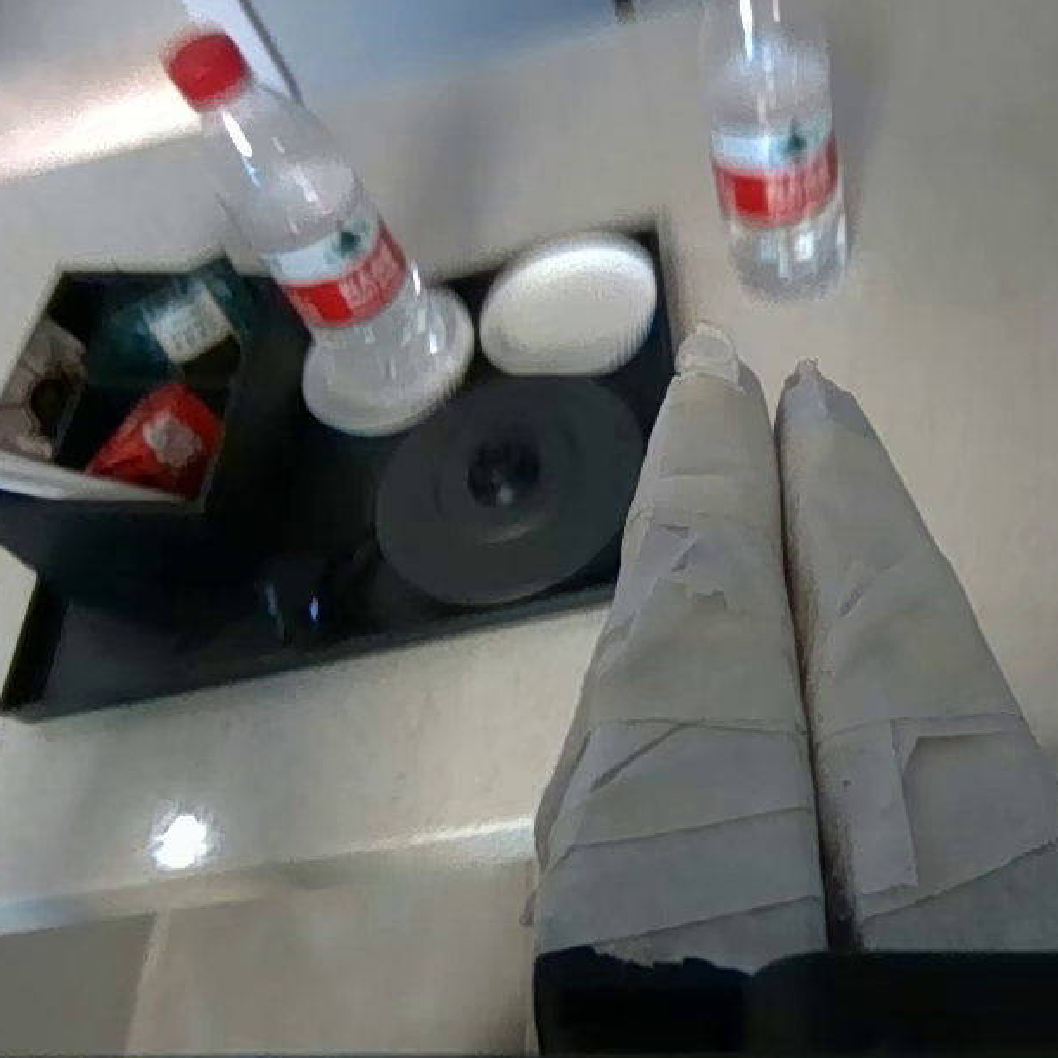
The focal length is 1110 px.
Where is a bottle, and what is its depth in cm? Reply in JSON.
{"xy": [764, 54], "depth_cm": 48.6}
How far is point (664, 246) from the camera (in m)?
0.642
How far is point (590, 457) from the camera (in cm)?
53.5
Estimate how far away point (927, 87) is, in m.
0.672
